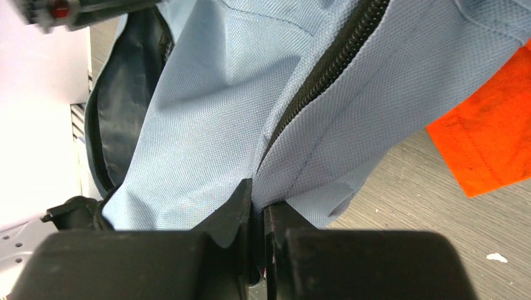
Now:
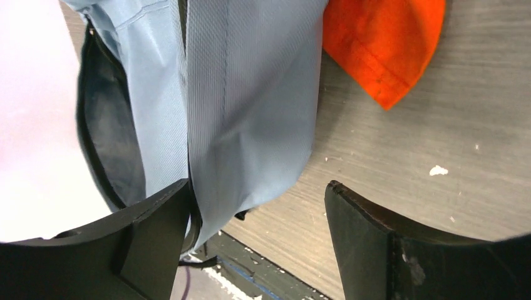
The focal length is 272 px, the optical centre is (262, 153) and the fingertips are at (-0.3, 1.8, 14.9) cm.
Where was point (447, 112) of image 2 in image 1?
[529, 211]
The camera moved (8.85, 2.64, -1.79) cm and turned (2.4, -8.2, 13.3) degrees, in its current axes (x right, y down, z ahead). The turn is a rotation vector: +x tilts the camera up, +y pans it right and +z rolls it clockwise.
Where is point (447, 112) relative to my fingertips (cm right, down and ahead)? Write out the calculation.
Same point in image 1: (529, 211)
Lens distortion: small
With the camera's turn undone = (529, 211) rotated by (-2.4, 8.2, -13.3) degrees = (630, 154)
Parallax in x = 630 - 447 = 183 px
Pixels from centre = 630 - 262 = 368 px
Depth = (focal length * move right - pixels from centre * move ahead) / parallax = (272 * 8.85 - 368 * (-1.79)) / 183 = (2407.2 - (-658.72)) / 183 = 3065.92 / 183 = 16.8 cm
Right of the camera: about 11.6 cm
Down from the camera: about -2.6 cm
Offset = (right, down, depth) - fingertips = (11.6, -2.6, 16.8) - (-0.3, 1.8, 14.9) = (11.9, -4.4, 1.9) cm
Between the fingers? no
